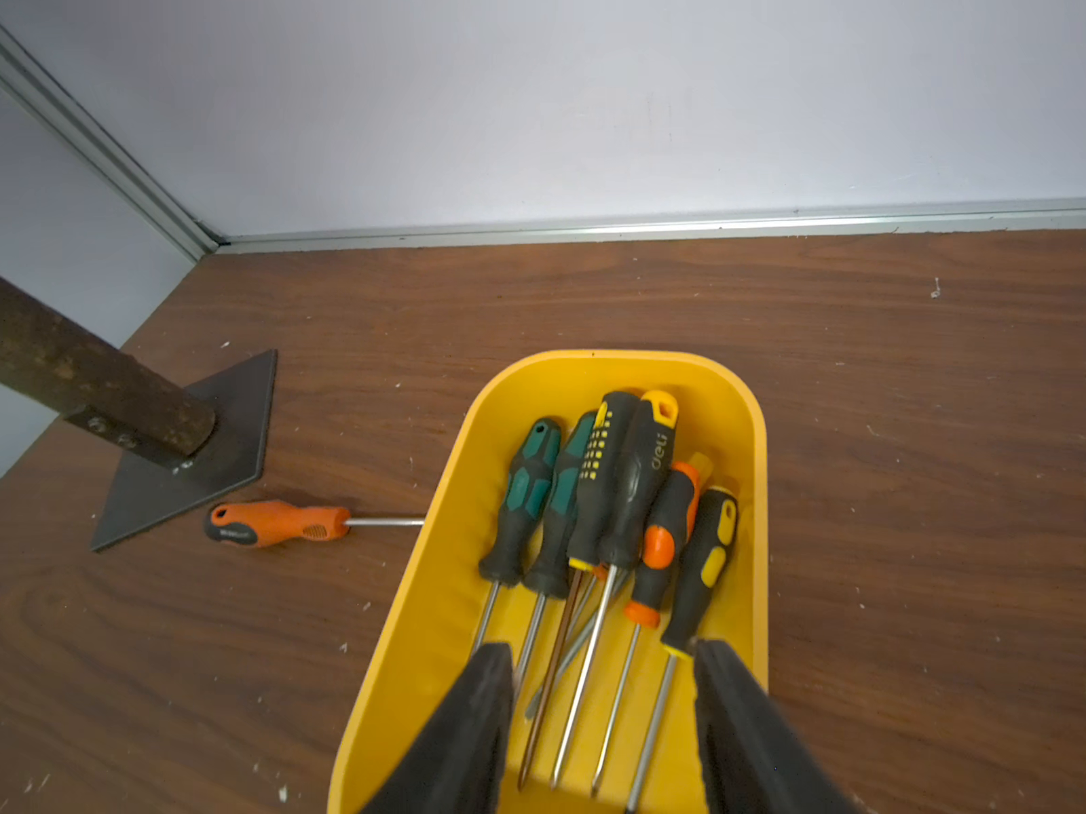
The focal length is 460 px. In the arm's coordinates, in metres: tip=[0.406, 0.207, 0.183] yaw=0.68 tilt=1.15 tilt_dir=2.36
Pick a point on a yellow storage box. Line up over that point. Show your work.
Yellow storage box: pixel (559, 382)
Spot straight below the gripper: (672, 745)
Offset right in the picture ≈ -0.044 m
Offset up in the picture ≈ 0.168 m
Picture right, in the arm's axes = (cos(yaw), sin(yaw)) = (cos(0.68), sin(0.68)) = (0.778, 0.629)
Picture up, in the arm's axes = (-sin(yaw), cos(yaw)) = (-0.629, 0.778)
Move = offset right × picture right + offset up × picture up = -0.044 × (0.778, 0.629) + 0.168 × (-0.629, 0.778) = (-0.140, 0.103) m
Target = tip + move = (0.406, 0.207) + (-0.140, 0.103) = (0.266, 0.310) m
Length of the move = √((-0.140)² + 0.103²) = 0.174 m
Lined up already (within 0.02 m)? 0.174 ≥ 0.02, so no
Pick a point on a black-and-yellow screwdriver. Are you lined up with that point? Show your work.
Black-and-yellow screwdriver: pixel (704, 557)
Spot straight below the gripper: (672, 745)
Offset right in the picture ≈ 0.027 m
Offset up in the picture ≈ 0.075 m
Picture right, in the arm's axes = (cos(yaw), sin(yaw)) = (cos(0.68), sin(0.68)) = (0.778, 0.629)
Picture up, in the arm's axes = (-sin(yaw), cos(yaw)) = (-0.629, 0.778)
Move = offset right × picture right + offset up × picture up = 0.027 × (0.778, 0.629) + 0.075 × (-0.629, 0.778) = (-0.026, 0.075) m
Target = tip + move = (0.406, 0.207) + (-0.026, 0.075) = (0.380, 0.282) m
Length of the move = √((-0.026)² + 0.075²) = 0.079 m
Lined up (within 0.02 m)? 0.079 ≥ 0.02, so no
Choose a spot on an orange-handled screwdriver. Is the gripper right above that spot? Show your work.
Orange-handled screwdriver: pixel (260, 524)
Spot straight below the gripper: (672, 745)
Offset right in the picture ≈ -0.268 m
Offset up in the picture ≈ 0.117 m
Picture right, in the arm's axes = (cos(yaw), sin(yaw)) = (cos(0.68), sin(0.68)) = (0.778, 0.629)
Picture up, in the arm's axes = (-sin(yaw), cos(yaw)) = (-0.629, 0.778)
Move = offset right × picture right + offset up × picture up = -0.268 × (0.778, 0.629) + 0.117 × (-0.629, 0.778) = (-0.282, -0.078) m
Target = tip + move = (0.406, 0.207) + (-0.282, -0.078) = (0.124, 0.129) m
Length of the move = √((-0.282)² + (-0.078)²) = 0.293 m
Lined up (within 0.02 m)? 0.293 ≥ 0.02, so no
